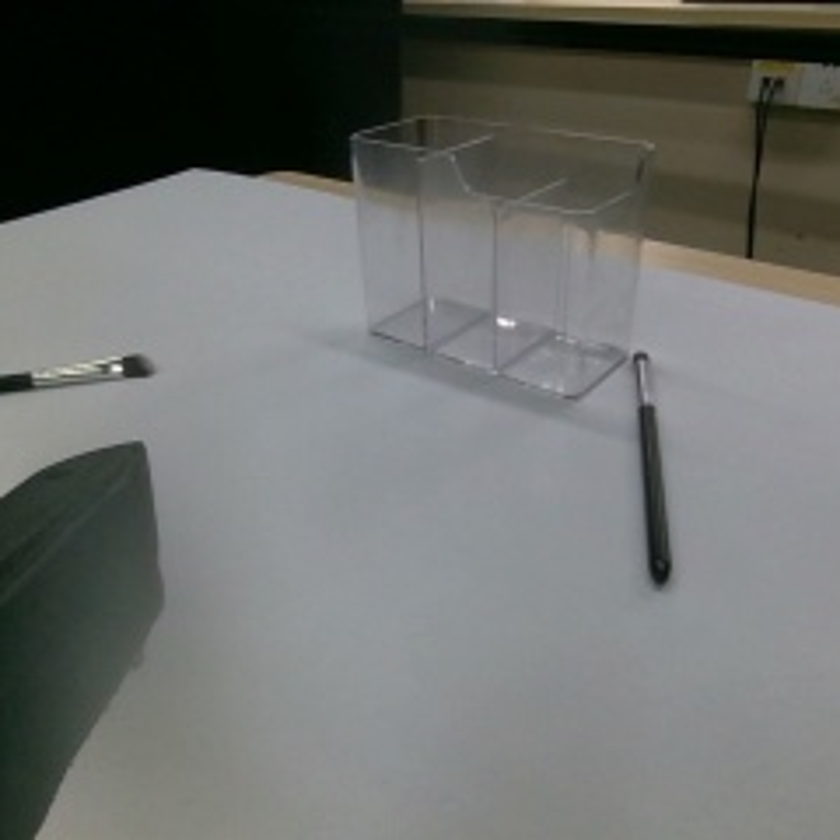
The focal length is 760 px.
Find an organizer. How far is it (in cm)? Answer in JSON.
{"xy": [498, 204], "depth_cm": 31.1}
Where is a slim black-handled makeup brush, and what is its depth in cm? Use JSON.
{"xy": [124, 365], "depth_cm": 36.8}
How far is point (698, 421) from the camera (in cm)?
32.1
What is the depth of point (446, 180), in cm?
32.2
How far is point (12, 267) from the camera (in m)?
0.496
